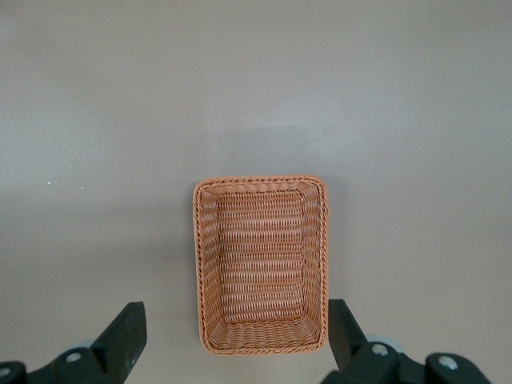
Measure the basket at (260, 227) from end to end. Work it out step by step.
Physical size ≈ 33.4 cm
Opposite edges: (259, 177), (264, 353)
Apparent size = √((264 - 259)² + (353 - 177)²) = 176 px
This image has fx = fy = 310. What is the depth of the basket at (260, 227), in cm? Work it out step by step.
Depth = focal length · physical size / apparent size = 310 · 33.4 / 176 = 58.8 cm
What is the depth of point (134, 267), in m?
0.630
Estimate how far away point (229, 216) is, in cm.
62.2
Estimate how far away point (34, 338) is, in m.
0.642
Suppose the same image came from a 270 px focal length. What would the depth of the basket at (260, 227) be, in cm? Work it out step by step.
Depth = focal length · physical size / apparent size = 270 · 33.4 / 176 = 51.2 cm
